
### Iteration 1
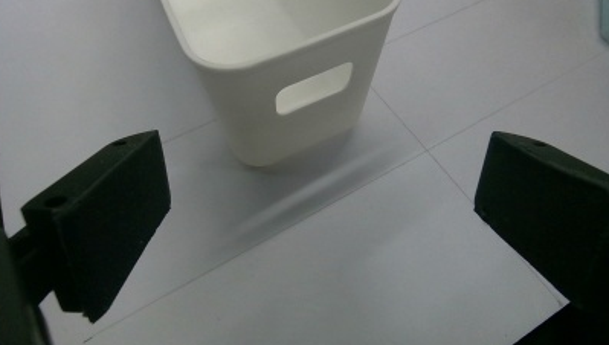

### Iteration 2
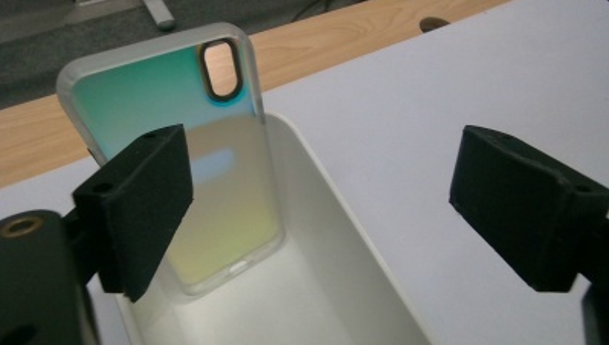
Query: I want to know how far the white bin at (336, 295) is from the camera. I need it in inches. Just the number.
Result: 7.8
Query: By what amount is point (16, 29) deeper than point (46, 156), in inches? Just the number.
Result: 37.1
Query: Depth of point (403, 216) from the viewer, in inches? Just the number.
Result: 10.0
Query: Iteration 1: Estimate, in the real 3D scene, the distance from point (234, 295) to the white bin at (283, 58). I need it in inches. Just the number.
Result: 4.8
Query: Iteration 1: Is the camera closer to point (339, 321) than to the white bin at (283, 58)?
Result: no
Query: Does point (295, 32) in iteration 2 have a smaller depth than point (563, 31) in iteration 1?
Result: no
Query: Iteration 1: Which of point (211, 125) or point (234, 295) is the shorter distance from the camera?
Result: point (234, 295)
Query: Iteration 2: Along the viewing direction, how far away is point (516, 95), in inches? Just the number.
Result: 13.5
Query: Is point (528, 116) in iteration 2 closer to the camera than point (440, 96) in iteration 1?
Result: no
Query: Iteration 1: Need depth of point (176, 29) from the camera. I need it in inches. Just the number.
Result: 5.2
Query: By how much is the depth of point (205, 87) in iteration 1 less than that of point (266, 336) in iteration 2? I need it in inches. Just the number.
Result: 2.2
